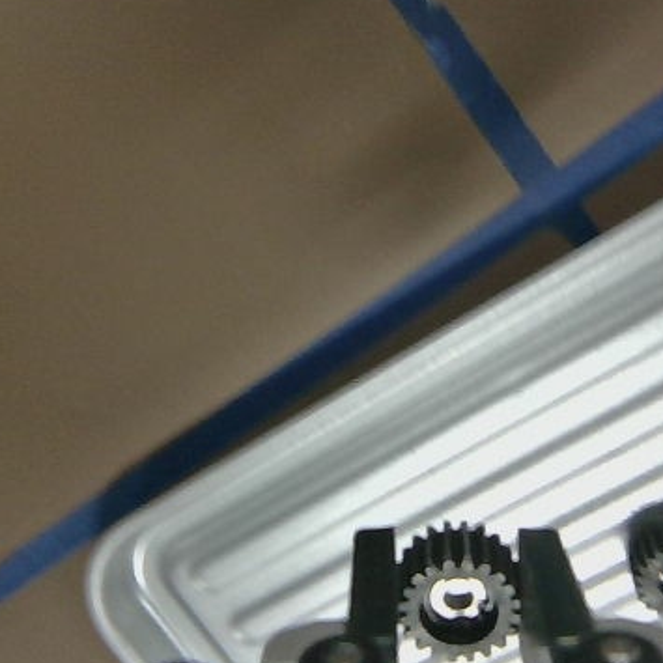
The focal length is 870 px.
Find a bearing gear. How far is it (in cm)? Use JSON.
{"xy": [460, 606], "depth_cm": 14.8}
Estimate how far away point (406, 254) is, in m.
0.219
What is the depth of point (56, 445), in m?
0.244
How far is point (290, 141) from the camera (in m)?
0.215
